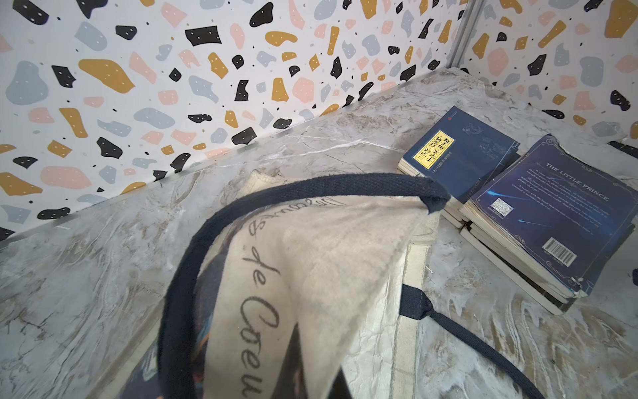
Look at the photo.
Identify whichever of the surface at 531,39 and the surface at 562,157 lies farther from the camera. The surface at 531,39, I'd say.
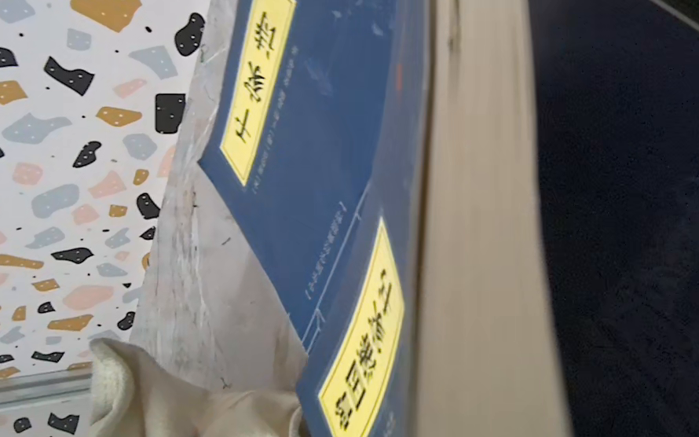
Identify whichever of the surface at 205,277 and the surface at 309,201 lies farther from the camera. The surface at 205,277, I'd say.
